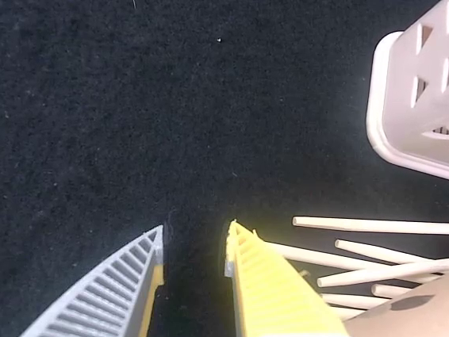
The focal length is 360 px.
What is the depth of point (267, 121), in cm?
16.7
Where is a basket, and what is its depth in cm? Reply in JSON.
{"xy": [424, 104], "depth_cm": 13.9}
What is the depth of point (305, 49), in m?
0.177
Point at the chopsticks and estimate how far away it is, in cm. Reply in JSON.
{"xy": [373, 254], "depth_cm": 16.5}
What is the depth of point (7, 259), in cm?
13.7
